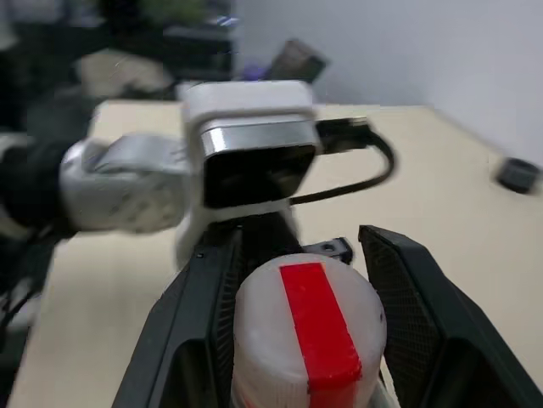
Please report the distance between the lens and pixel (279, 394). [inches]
The depth is 2.7 in.
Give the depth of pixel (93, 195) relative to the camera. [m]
0.212 m, roughly.
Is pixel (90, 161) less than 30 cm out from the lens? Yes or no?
Yes
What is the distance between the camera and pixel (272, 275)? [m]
Estimated at 0.085 m.
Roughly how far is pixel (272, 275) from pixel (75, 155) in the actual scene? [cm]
Roughly 18.2 cm.
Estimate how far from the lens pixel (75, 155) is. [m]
It's roughly 0.209 m from the lens.
